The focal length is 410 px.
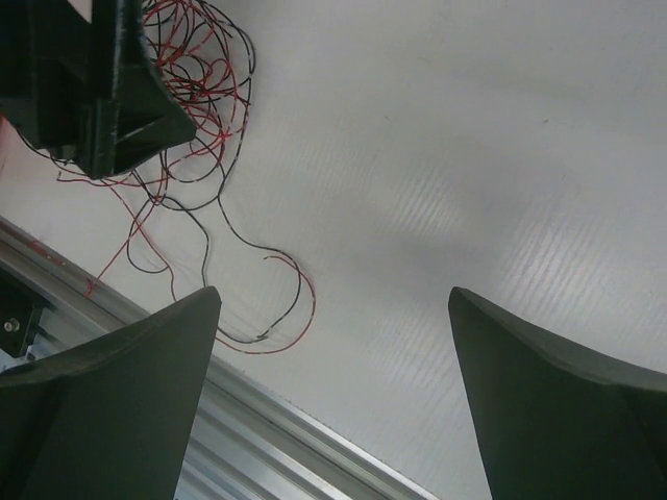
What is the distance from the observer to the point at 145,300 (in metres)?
0.351

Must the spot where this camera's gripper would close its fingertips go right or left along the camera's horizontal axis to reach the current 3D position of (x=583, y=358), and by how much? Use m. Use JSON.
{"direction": "right", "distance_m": 0.053}

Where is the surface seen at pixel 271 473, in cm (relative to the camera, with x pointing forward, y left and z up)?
(32.6, 5.1, -17.6)

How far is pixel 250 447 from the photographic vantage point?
330 mm

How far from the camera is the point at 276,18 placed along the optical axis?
29.4 centimetres

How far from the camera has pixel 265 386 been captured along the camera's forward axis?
0.323 meters

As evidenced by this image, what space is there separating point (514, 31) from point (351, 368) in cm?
24.6

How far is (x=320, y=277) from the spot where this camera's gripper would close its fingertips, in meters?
0.151

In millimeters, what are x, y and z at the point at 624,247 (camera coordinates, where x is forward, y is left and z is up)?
(239, -172, 5)

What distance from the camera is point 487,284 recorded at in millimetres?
265

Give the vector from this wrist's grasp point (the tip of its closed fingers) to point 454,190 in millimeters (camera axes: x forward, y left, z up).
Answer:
(117, -80, 60)

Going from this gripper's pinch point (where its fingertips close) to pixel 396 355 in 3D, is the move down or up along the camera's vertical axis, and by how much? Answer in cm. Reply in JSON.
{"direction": "down", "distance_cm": 5.3}

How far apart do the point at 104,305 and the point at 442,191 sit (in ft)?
1.019

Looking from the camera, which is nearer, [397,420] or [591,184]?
[591,184]

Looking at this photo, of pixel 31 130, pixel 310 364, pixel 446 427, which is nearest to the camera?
pixel 31 130

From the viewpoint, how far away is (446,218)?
10.60 inches

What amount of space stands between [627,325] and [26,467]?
287 millimetres

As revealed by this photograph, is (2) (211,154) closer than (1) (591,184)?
No

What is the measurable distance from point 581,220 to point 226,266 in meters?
0.250

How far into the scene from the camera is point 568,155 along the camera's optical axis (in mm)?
244

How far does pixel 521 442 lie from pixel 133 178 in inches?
13.65

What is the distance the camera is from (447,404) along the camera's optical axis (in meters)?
0.279

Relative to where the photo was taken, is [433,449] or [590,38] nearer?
[590,38]

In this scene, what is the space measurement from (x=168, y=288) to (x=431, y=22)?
28.3cm

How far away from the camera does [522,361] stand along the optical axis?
3.64 inches

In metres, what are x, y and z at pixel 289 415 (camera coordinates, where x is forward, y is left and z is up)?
(0.320, 0.036, -0.126)

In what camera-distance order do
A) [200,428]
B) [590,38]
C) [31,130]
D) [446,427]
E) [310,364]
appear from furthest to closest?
[200,428] > [310,364] > [446,427] > [590,38] > [31,130]
